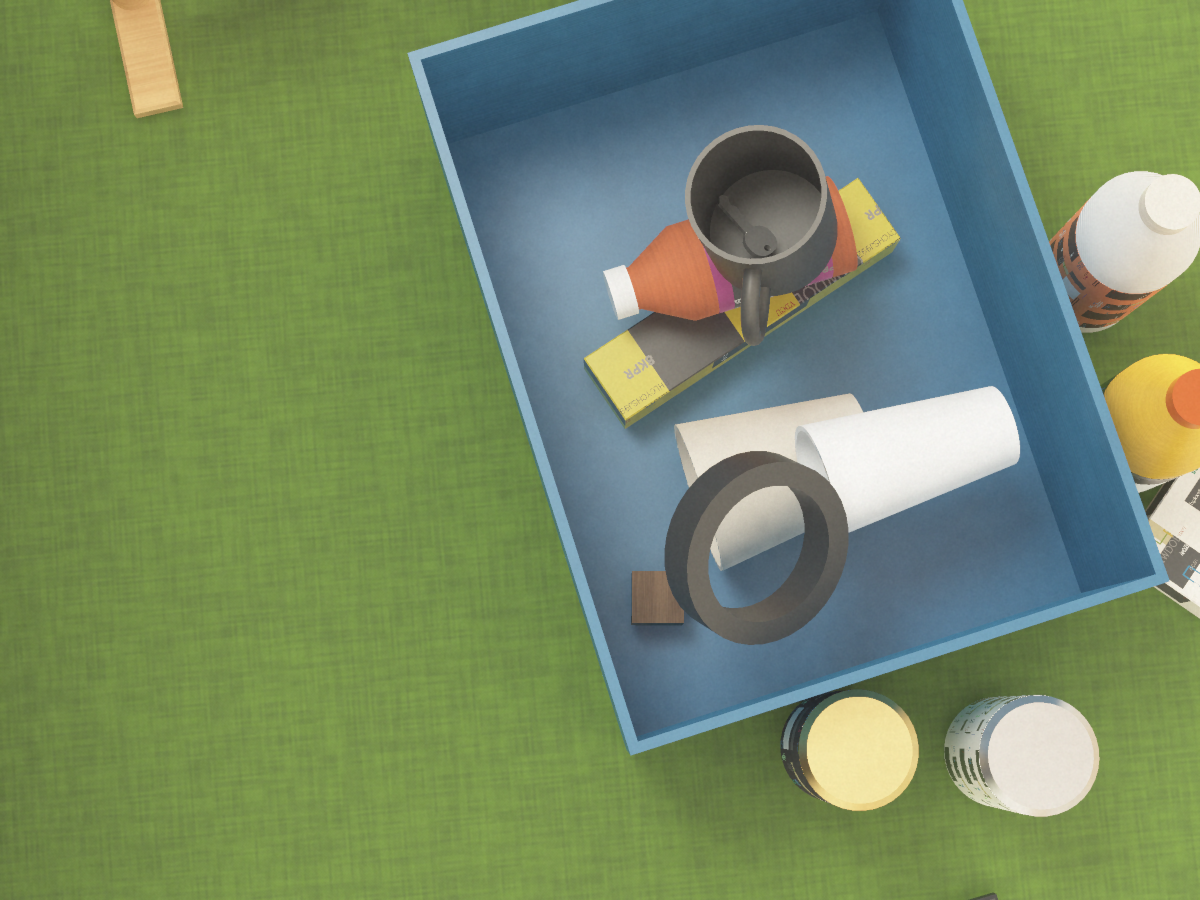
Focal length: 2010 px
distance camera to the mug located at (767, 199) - 1.15 metres.
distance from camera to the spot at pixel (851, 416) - 1.12 metres.
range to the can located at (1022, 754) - 1.10 metres.
